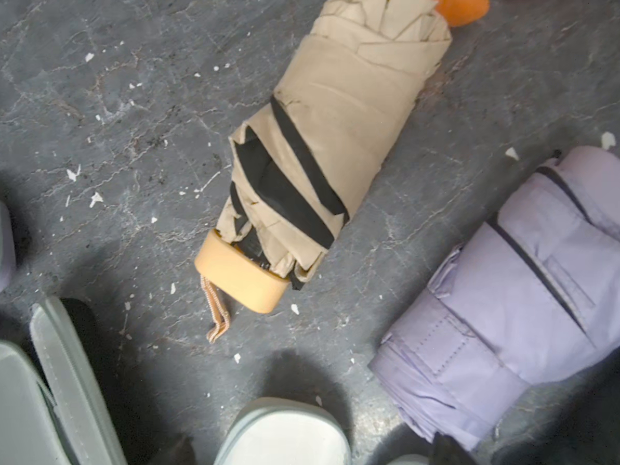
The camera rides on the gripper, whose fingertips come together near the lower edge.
relative position of the orange plush toy at (465,3) wrt fingertips in gripper coords
No need to be exact. Go 8 cm right, 11 cm up and 15 cm forward.
